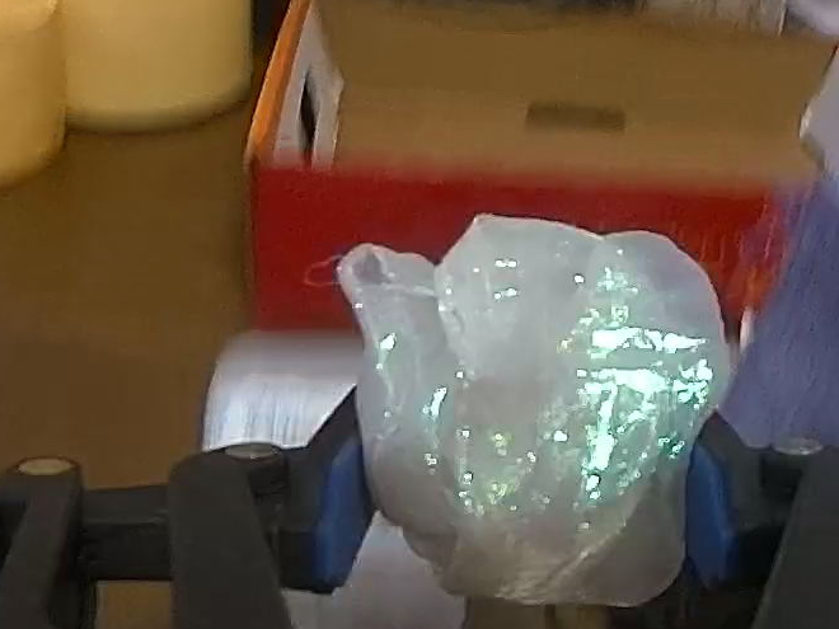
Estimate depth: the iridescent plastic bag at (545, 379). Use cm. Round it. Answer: I'd say 13 centimetres.
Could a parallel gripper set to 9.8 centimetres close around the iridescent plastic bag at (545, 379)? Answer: yes
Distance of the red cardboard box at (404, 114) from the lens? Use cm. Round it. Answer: Roughly 54 centimetres from the viewpoint.
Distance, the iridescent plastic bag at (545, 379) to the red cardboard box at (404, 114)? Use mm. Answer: That's roughly 422 millimetres.
